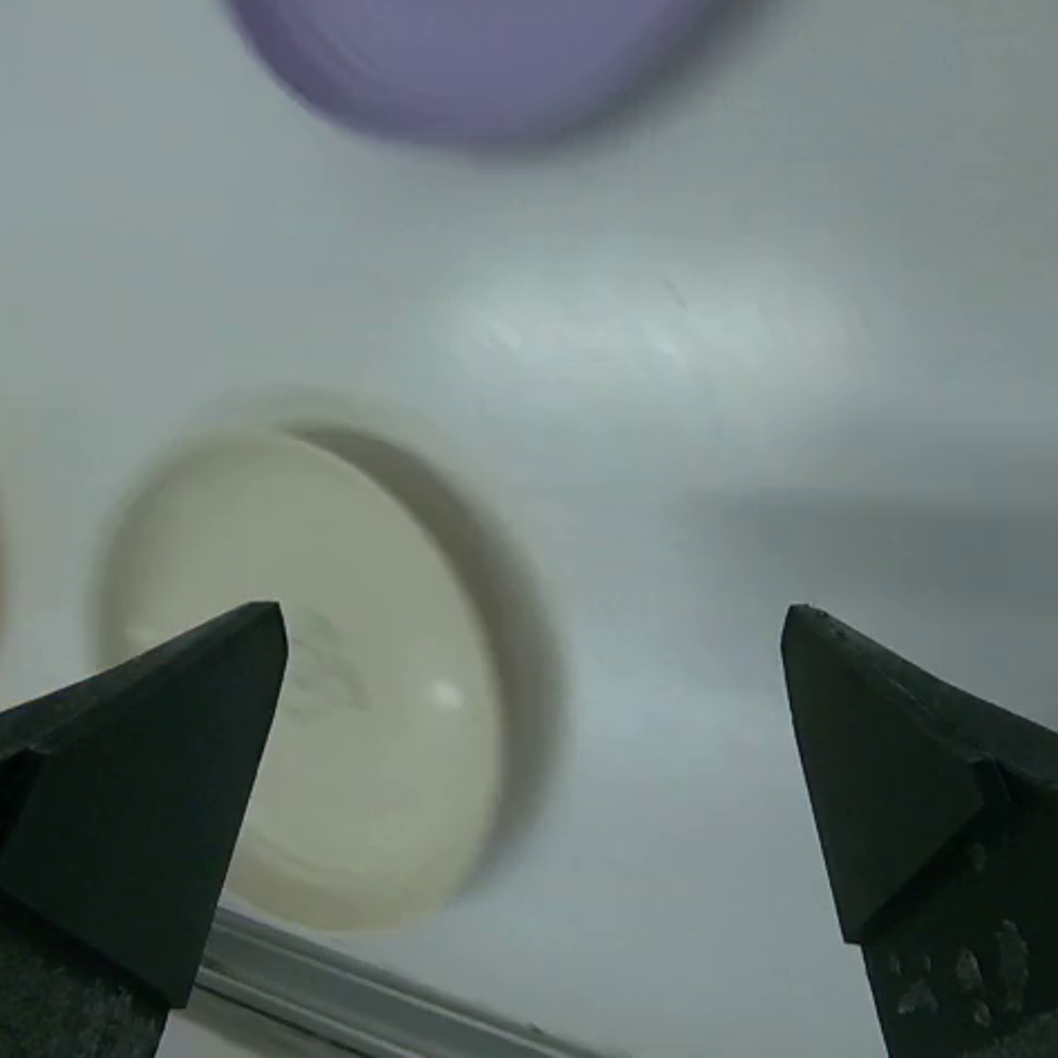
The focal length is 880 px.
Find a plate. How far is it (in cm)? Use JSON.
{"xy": [381, 768], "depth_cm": 34.4}
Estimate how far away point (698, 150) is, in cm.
25.2
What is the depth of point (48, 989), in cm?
8.4
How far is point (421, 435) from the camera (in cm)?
30.8
